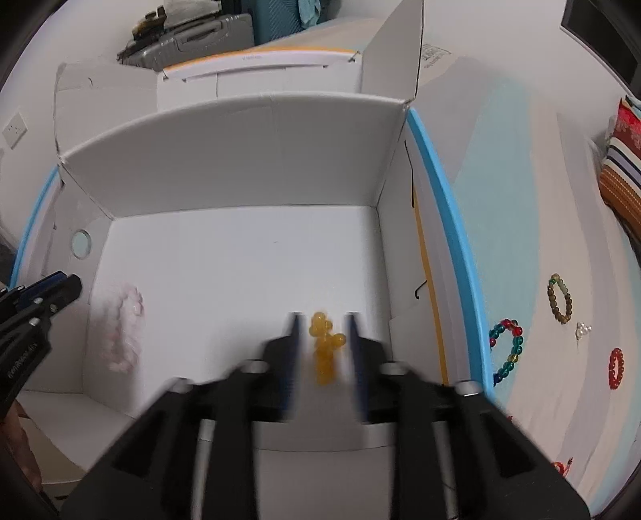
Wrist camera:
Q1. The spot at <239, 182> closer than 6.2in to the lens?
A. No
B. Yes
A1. A. No

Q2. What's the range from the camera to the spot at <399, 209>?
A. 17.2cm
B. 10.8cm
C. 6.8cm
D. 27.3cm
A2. A. 17.2cm

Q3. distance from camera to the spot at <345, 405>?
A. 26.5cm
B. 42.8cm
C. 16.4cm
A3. C. 16.4cm

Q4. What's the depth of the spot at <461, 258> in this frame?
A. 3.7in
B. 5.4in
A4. A. 3.7in

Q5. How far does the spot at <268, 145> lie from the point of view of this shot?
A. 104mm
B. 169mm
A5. B. 169mm

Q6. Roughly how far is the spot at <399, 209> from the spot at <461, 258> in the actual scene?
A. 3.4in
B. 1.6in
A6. A. 3.4in

